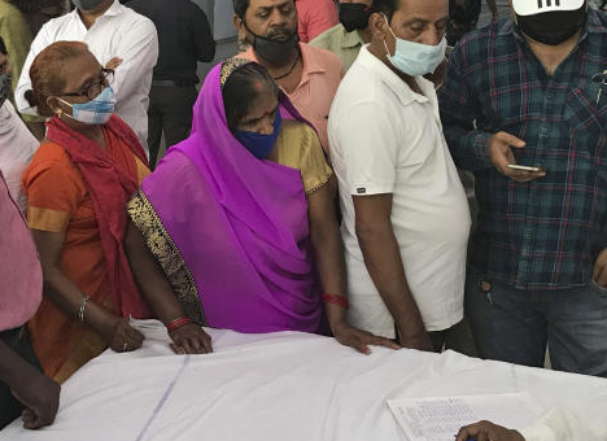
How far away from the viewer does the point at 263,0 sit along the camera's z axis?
340cm

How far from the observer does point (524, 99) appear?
2460 millimetres

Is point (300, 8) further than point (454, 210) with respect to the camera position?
Yes

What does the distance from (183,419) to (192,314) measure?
61 centimetres

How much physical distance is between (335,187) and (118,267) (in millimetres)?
652

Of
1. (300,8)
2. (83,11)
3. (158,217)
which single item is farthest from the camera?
(300,8)

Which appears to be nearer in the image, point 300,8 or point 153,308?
point 153,308

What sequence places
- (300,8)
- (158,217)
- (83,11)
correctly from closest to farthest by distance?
(158,217), (83,11), (300,8)

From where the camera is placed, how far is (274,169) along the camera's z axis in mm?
2500

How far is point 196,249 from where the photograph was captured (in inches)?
98.1

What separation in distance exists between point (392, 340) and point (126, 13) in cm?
237

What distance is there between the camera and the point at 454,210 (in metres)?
2.49

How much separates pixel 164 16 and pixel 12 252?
11.9 feet

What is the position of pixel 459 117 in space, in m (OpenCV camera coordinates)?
(0.44, -0.30, 2.69)

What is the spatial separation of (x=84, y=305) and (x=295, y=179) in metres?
0.66

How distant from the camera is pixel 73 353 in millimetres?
2404

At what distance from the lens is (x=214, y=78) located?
252cm

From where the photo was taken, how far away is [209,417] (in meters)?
1.98

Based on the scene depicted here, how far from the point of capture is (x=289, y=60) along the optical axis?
3370 mm

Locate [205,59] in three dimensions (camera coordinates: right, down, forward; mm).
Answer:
(-597, -986, 5567)

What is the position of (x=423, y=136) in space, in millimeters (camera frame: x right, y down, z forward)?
(311, -220, 2446)

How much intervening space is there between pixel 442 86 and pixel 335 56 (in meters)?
0.98
